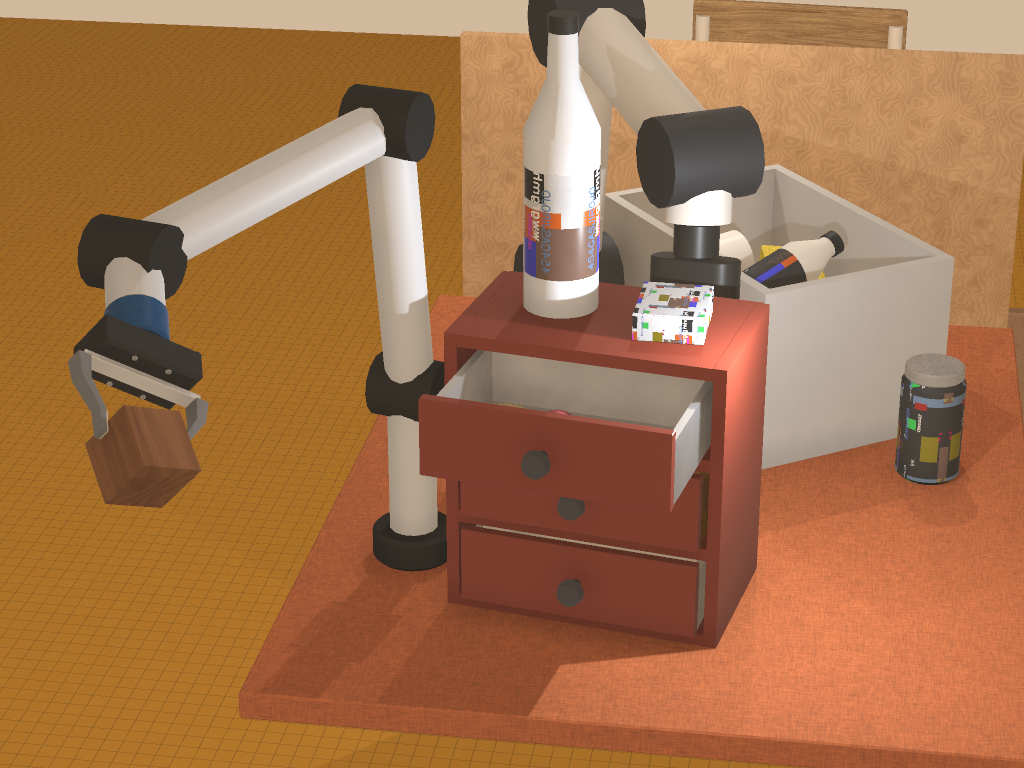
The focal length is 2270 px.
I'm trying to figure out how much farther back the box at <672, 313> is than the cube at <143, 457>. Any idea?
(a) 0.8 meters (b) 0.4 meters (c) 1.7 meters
(b)
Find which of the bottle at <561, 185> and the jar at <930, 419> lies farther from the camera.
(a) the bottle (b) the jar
(b)
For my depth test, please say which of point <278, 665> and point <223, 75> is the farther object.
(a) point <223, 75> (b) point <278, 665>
(a)
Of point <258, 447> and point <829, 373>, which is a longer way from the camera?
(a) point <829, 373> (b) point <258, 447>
(b)
